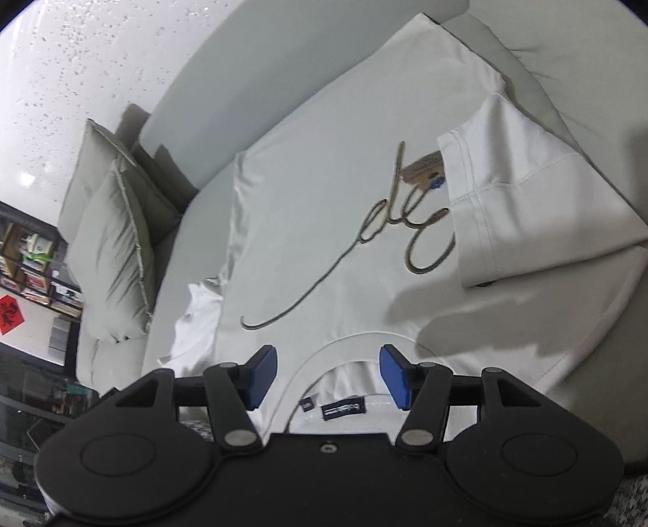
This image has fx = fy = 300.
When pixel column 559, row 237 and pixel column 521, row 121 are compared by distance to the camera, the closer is pixel column 559, row 237.
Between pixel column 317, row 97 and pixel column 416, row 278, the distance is 393 mm.
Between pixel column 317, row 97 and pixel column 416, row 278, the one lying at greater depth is pixel column 317, row 97.
